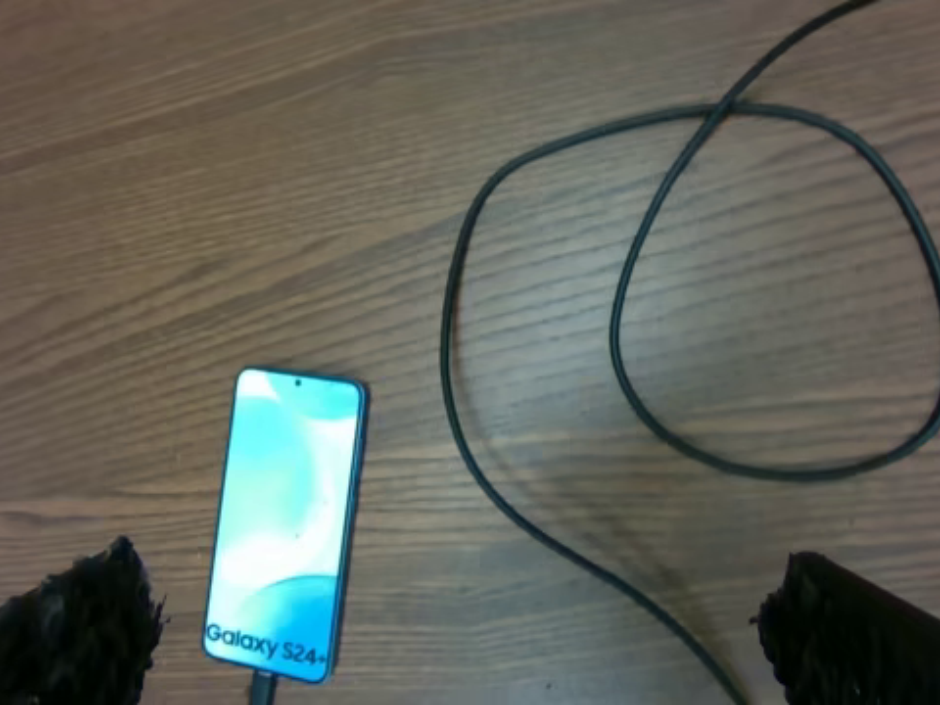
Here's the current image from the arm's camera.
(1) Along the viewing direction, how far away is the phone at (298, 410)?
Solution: around 335 mm
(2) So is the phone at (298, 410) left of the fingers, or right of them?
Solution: left
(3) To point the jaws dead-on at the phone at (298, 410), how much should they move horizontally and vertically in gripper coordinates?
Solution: left 94 mm, then down 97 mm
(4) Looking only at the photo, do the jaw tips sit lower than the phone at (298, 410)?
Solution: yes
